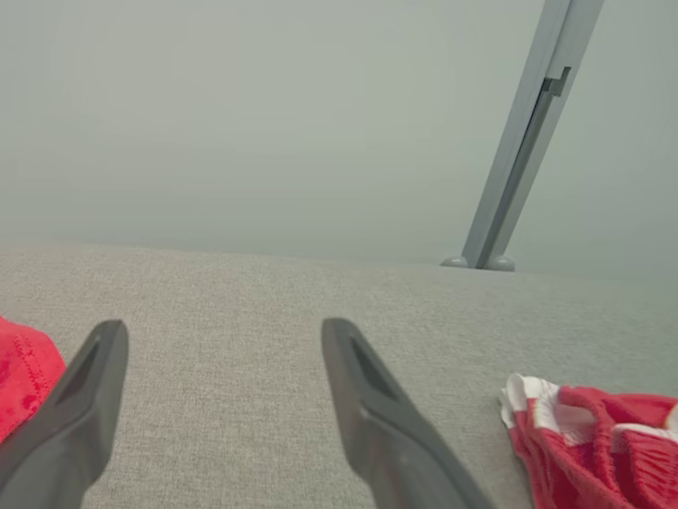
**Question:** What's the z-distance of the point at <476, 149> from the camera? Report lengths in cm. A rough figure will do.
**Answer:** Approx. 70 centimeters.

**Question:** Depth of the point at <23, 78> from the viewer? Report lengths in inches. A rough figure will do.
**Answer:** Approx. 22 inches.

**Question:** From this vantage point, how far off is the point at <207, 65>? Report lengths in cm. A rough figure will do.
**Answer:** Approx. 60 centimeters.

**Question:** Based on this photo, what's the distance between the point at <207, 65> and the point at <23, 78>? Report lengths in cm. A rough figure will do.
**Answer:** Approx. 23 centimeters.

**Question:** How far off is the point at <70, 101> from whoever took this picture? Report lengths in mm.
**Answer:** Approx. 589 millimeters.

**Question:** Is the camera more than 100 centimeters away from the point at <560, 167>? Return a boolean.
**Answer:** False

